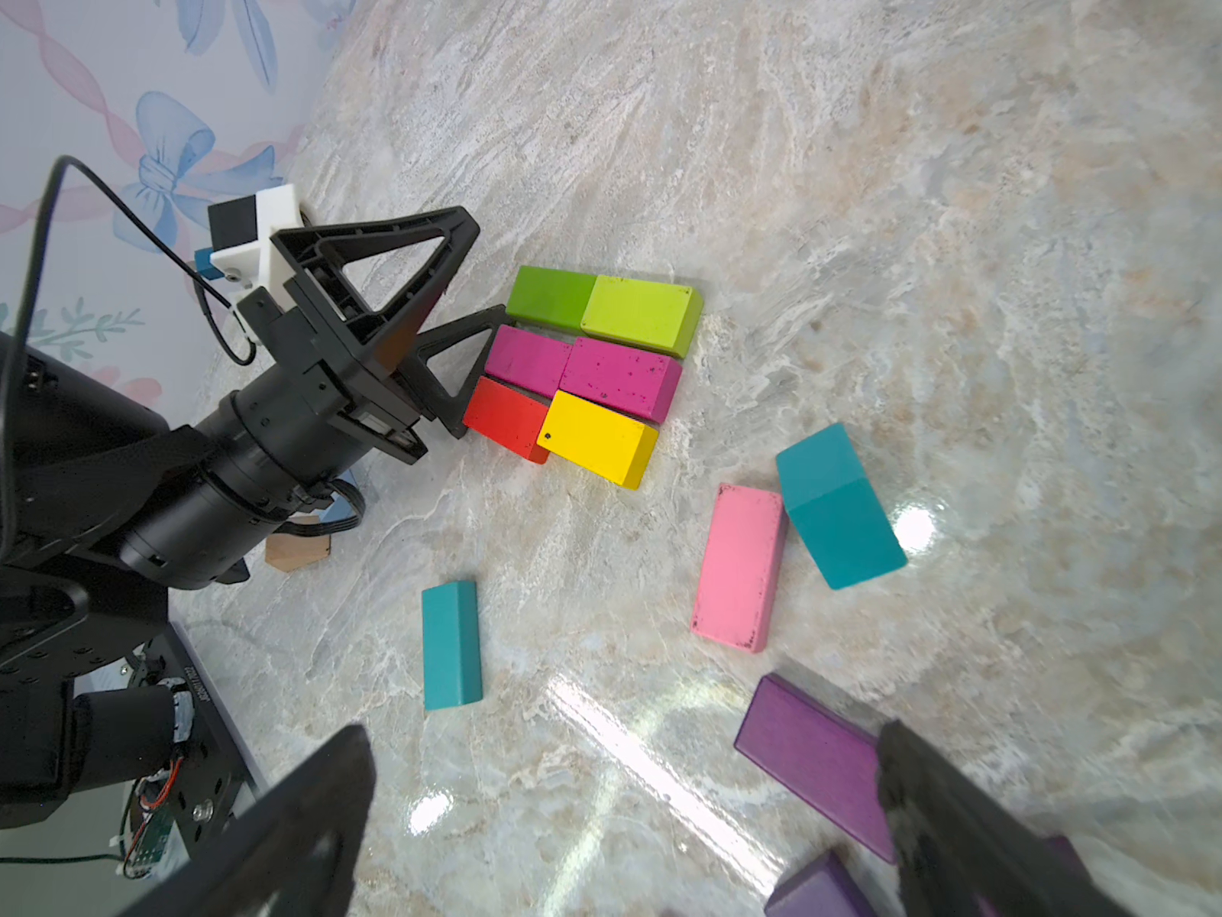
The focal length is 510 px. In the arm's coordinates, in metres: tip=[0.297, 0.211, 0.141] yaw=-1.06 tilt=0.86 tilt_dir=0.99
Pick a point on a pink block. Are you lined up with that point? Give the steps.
Pink block: at (741, 568)
Where the gripper would land if lowered straight down: (782, 683)
Error right in the image ~ -0.014 m
Error up in the image ~ 0.040 m
Image right, in the arm's axes = (cos(yaw), sin(yaw)) = (cos(-1.06), sin(-1.06)) = (0.489, -0.872)
Image up, in the arm's axes = (-sin(yaw), cos(yaw)) = (0.872, 0.489)
Move = error right * image right + error up * image up = -0.014 * (0.489, -0.872) + 0.040 * (0.872, 0.489) = (0.028, 0.032) m
New position = tip + move = (0.297, 0.211) + (0.028, 0.032) = (0.325, 0.243) m
Distance to move = sqrt(0.028**2 + 0.032**2) = 0.043 m
Lined up (within 0.02 m)? 0.043 >= 0.02, so no
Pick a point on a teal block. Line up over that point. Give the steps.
Teal block: at (836, 508)
Where the gripper would land if lowered straight down: (782, 683)
Error right in the image ~ 0.026 m
Error up in the image ~ 0.059 m
Image right, in the arm's axes = (cos(yaw), sin(yaw)) = (cos(-1.06), sin(-1.06)) = (0.489, -0.872)
Image up, in the arm's axes = (-sin(yaw), cos(yaw)) = (0.872, 0.489)
Move = error right * image right + error up * image up = 0.026 * (0.489, -0.872) + 0.059 * (0.872, 0.489) = (0.064, 0.006) m
New position = tip + move = (0.297, 0.211) + (0.064, 0.006) = (0.361, 0.217) m
Distance to move = sqrt(0.064**2 + 0.006**2) = 0.064 m
Lined up already (within 0.02 m)? 0.064 >= 0.02, so no
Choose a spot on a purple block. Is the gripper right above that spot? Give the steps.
Purple block: at (811, 762)
Where the gripper would land if lowered straight down: (782, 683)
Error right in the image ~ 0.008 m
Error up in the image ~ -0.024 m
Image right, in the arm's axes = (cos(yaw), sin(yaw)) = (cos(-1.06), sin(-1.06)) = (0.489, -0.872)
Image up, in the arm's axes = (-sin(yaw), cos(yaw)) = (0.872, 0.489)
Move = error right * image right + error up * image up = 0.008 * (0.489, -0.872) + (-0.024) * (0.872, 0.489) = (-0.017, -0.019) m
New position = tip + move = (0.297, 0.211) + (-0.017, -0.019) = (0.280, 0.192) m
Distance to move = sqrt((-0.017)**2 + (-0.019)**2) = 0.025 m
Lined up (within 0.02 m)? 0.025 >= 0.02, so no
